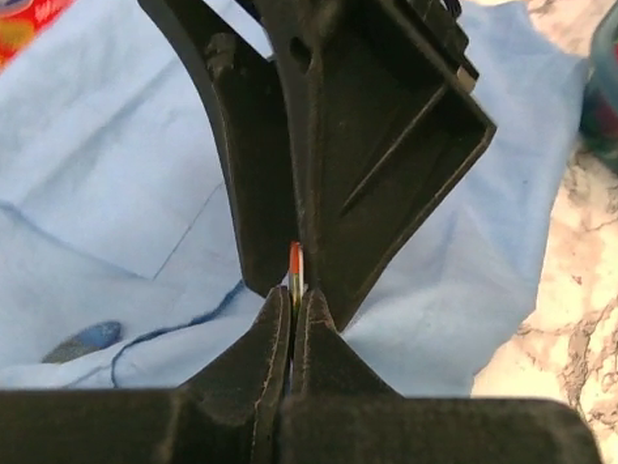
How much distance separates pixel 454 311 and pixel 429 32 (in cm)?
18.3

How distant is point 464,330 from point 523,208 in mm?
134

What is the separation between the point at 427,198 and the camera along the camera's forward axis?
15.8 centimetres

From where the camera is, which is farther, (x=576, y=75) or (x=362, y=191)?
(x=576, y=75)

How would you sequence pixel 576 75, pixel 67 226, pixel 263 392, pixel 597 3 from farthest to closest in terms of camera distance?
pixel 597 3
pixel 576 75
pixel 67 226
pixel 263 392

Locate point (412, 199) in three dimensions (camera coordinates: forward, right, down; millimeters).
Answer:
(158, 32, -10)

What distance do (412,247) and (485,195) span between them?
0.091 m

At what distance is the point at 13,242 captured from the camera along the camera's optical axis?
0.296m

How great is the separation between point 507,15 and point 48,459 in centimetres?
56.2

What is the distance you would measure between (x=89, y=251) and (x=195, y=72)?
6.57 inches

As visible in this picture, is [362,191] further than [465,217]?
No

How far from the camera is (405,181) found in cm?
15.7

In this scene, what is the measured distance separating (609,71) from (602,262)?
0.145 m

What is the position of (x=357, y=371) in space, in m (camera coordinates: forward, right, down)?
(0.086, 0.008, 0.024)

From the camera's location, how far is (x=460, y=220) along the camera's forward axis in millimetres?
361

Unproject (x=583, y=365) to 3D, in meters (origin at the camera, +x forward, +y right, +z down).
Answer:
(0.339, 0.186, 0.090)

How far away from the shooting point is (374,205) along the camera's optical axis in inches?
6.09

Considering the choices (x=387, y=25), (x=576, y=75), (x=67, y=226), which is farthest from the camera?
(x=576, y=75)

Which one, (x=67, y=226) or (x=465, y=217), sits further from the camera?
(x=465, y=217)

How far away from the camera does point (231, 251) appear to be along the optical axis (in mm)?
315

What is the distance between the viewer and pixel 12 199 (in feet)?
0.997

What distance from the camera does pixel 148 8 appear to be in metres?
0.179

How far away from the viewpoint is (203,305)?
0.291m
